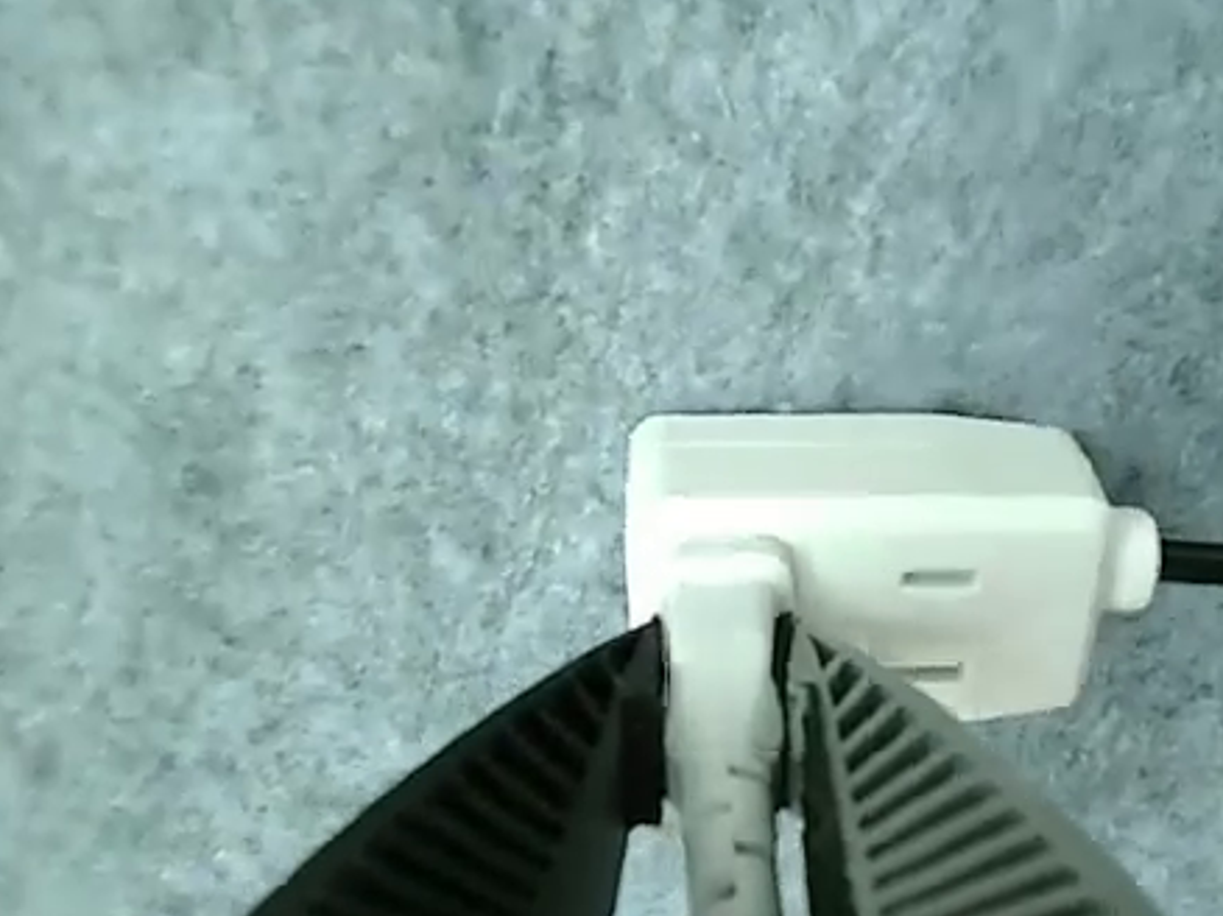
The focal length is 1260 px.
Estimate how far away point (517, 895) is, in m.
0.093
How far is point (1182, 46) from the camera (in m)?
0.109
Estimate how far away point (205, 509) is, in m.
0.103
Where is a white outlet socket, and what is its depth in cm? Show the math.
Position in the image: (934, 554)
Endpoints: (627, 542), (1156, 582)
Size in pixels = √((1156 - 627)² + (582 - 542)²) = 531 px
Actual size ≈ 5.3 cm
Distance from the camera = focal length · actual size / size in pixels = 1260 · 5.3 / 531 = 12.6 cm
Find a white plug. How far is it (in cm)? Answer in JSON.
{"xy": [732, 752], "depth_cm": 11.3}
